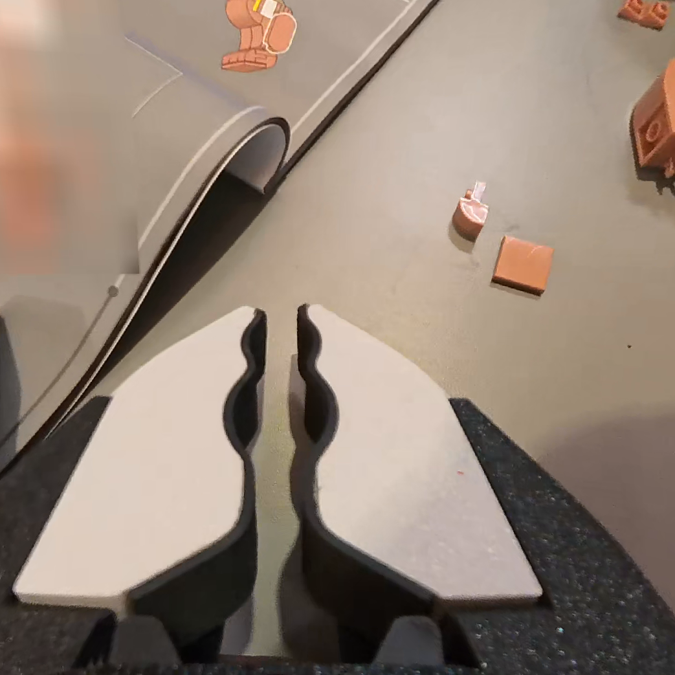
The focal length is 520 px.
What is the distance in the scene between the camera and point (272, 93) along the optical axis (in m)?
0.191

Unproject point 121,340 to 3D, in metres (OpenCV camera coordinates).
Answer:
(-0.070, 0.001, 0.159)

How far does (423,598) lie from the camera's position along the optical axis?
0.208 feet

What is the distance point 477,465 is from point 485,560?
0.017 meters

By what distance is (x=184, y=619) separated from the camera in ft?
0.216

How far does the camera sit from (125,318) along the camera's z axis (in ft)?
0.486

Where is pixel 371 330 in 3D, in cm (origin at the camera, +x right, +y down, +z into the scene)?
(0.9, -0.2, 16.6)

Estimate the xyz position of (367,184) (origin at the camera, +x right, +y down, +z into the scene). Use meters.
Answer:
(0.009, -0.053, 0.186)

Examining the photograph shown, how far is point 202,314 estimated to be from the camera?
16.4cm

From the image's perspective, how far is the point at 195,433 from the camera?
84mm

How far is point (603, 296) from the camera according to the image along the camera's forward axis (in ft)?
0.573

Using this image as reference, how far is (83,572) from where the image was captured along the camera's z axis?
0.061m

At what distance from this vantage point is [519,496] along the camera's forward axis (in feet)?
0.257
